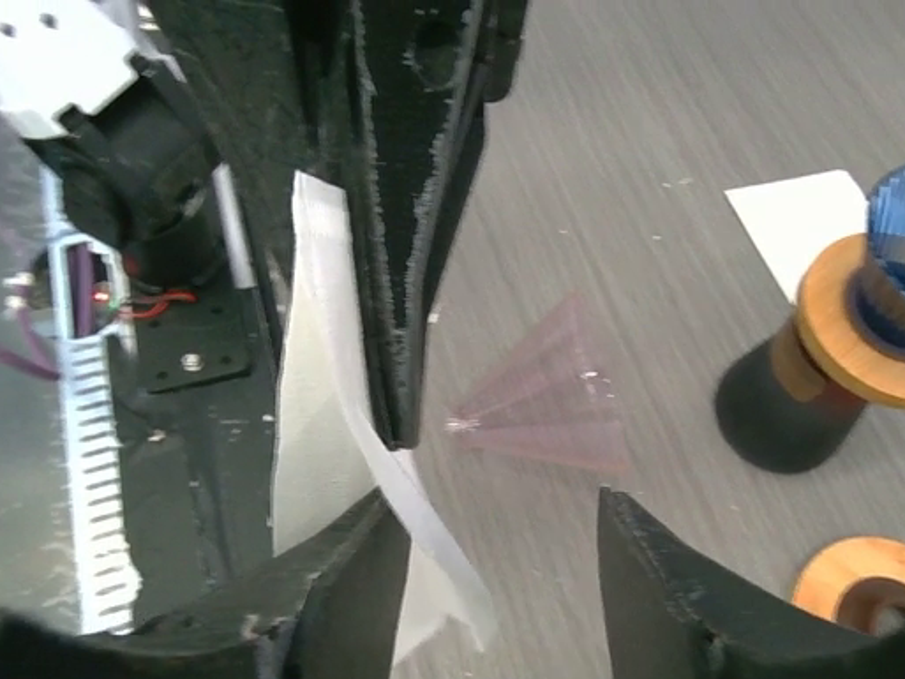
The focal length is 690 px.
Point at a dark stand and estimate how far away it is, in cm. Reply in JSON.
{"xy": [780, 432], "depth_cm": 42.7}
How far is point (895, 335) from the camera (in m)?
0.32
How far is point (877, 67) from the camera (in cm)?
64.0
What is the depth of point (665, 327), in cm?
49.9
